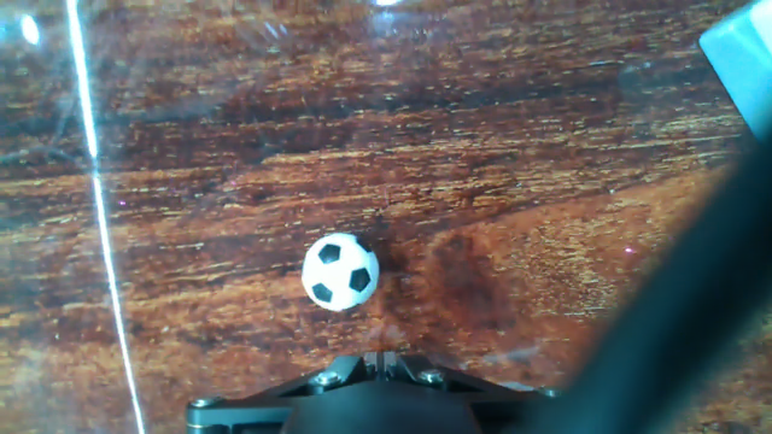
what is distance of the soccer ball at (341, 270) to the camera

23.6 centimetres

The soccer ball at (341, 270) less wide than 1 centimetre? Return a boolean.

false

